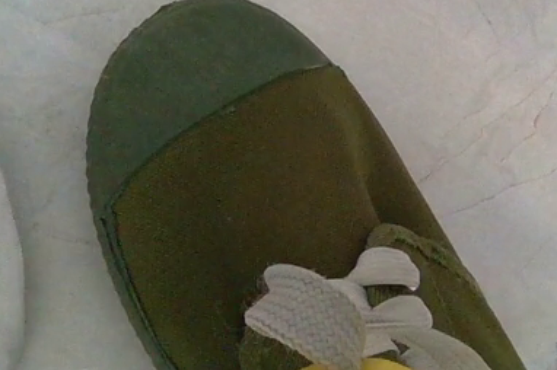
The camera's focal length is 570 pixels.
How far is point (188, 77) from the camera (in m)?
0.165
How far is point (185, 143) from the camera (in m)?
0.161
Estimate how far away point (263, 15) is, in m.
0.185
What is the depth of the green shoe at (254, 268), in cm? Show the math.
Real size ≈ 9.5 cm
Edge pixels: (140, 337), (408, 176)
Apparent size = √((408 - 140)² + (337 - 176)²) = 313 px
Depth = focal length × real size / apparent size = 570 × 9.5 / 313 = 17.3 cm
